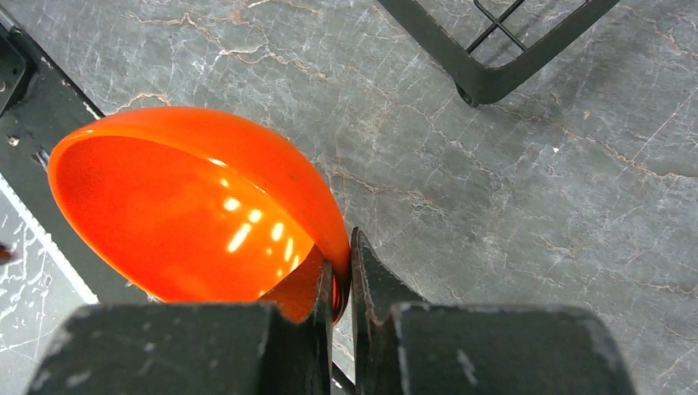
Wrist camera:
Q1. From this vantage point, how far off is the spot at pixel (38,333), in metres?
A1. Around 0.321 metres

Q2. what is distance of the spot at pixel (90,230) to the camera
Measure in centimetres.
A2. Around 14.3 centimetres

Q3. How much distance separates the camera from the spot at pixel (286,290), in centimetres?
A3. Around 8.4 centimetres

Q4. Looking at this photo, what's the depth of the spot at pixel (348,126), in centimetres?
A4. Around 23.8 centimetres

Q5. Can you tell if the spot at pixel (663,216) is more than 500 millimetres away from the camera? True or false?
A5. False

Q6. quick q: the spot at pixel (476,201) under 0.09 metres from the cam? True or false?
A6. False

